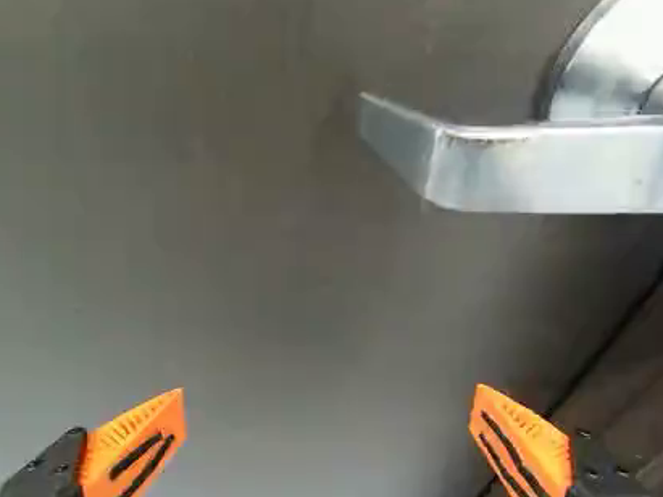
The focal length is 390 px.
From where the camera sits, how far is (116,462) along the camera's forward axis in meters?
0.12

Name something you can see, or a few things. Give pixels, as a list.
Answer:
- round plate [613,55]

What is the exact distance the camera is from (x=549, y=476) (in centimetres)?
11.3

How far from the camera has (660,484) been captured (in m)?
0.21

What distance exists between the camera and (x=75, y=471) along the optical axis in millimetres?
105
